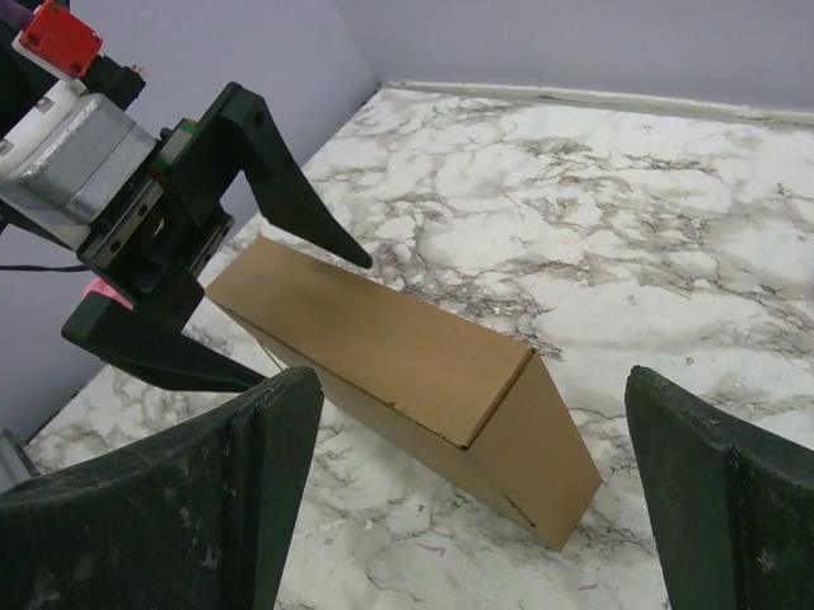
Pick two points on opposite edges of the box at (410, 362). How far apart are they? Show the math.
Physical size: about 30.7 cm
Edge pixels: (243, 252), (598, 486)
Apparent size = sqrt((598 - 243)^2 + (486 - 252)^2) = 425 px
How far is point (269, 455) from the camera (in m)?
0.115
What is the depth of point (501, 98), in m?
0.771
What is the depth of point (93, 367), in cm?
74.5
